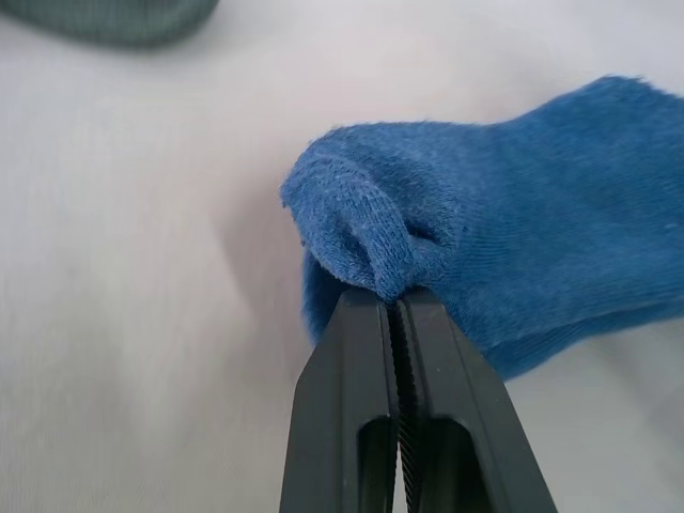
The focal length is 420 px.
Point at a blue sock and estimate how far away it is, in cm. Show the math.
Position in the image: (540, 219)
Opposite edges: (478, 125), (525, 370)
Span in pixels = √((525 − 478)² + (370 − 125)²) = 249 px
Physical span ≈ 8.6 cm
Depth = focal length × physical span ÷ span in pixels = 420 × 8.6 ÷ 249 = 14.5 cm
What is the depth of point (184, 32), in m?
0.177
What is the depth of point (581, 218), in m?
0.140
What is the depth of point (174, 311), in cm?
12.1
